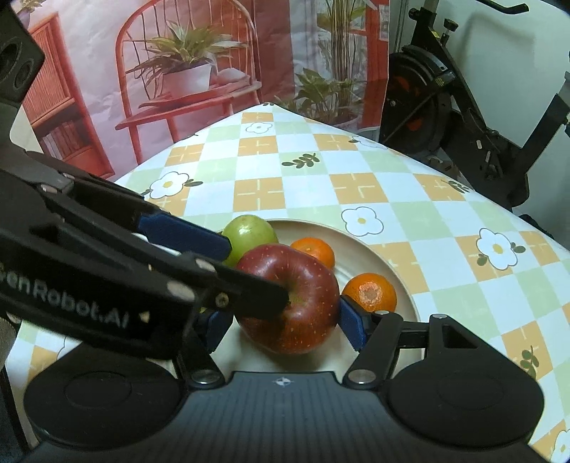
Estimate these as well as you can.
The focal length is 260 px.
Operator: quick check: the spot at pixel 100,154 or the spot at pixel 448,249 closer to cam?
Robot: The spot at pixel 448,249
Operator: Give me the direct distance from the spot at pixel 433,43 to the spot at pixel 448,249.
Robot: Approximately 901 mm
Operator: Depth difference? the spot at pixel 210,157 vs. the spot at pixel 298,331.
Robot: Approximately 229 mm
Operator: Report the depth value at the spot at pixel 433,43.
Robot: Approximately 648 mm
